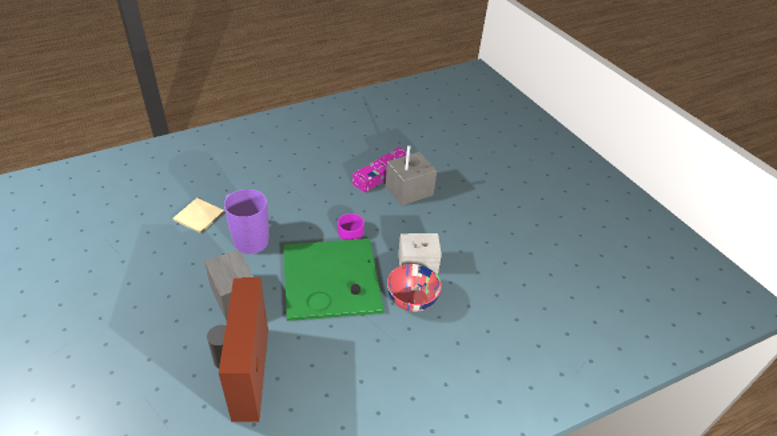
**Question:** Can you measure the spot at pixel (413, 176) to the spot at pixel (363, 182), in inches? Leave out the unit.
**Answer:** 4.2

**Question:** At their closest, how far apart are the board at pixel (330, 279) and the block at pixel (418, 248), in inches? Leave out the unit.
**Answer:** 1.7

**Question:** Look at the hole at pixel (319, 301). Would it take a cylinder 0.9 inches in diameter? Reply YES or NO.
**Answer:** YES

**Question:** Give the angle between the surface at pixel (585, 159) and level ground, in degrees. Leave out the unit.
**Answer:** 0

